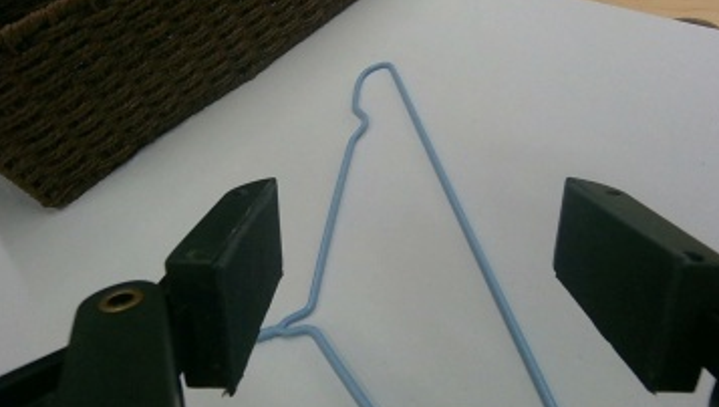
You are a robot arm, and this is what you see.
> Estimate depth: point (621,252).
78 millimetres.
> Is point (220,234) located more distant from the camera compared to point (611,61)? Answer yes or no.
No.
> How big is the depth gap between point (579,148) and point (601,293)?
183 millimetres.
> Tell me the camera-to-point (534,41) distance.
335 millimetres.
